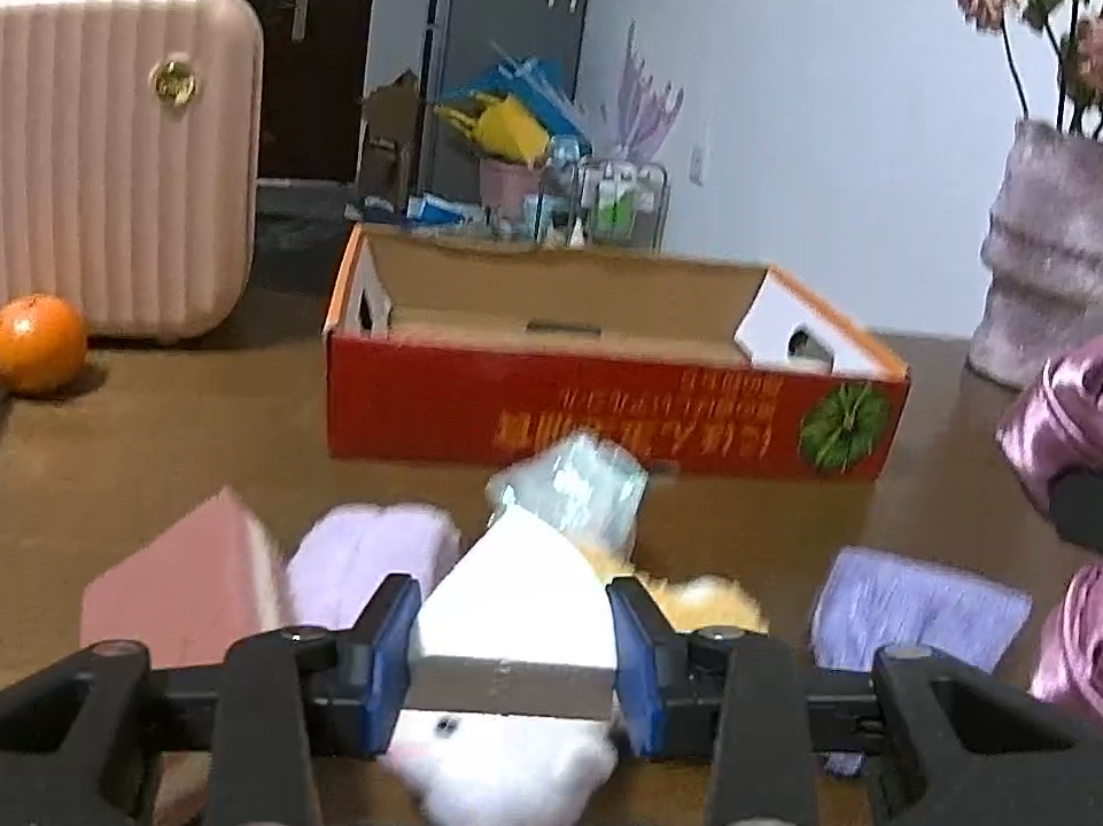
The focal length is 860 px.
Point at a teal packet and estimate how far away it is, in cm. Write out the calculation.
Pixel: (579, 488)
Edges: (513, 464), (638, 507)
Span in pixels = √((638 − 513)² + (507 − 464)²) = 132 px
Physical span ≈ 5.5 cm
Distance from the camera = focal length × physical span / span in pixels = 860 × 5.5 / 132 = 35.8 cm
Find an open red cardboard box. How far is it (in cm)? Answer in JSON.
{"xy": [611, 402], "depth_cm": 44.0}
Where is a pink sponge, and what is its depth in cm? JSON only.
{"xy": [179, 587], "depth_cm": 24.5}
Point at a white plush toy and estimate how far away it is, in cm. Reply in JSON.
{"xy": [511, 605], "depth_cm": 14.0}
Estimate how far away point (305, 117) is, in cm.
457.8
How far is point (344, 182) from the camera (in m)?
4.765
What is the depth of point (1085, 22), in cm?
47.4
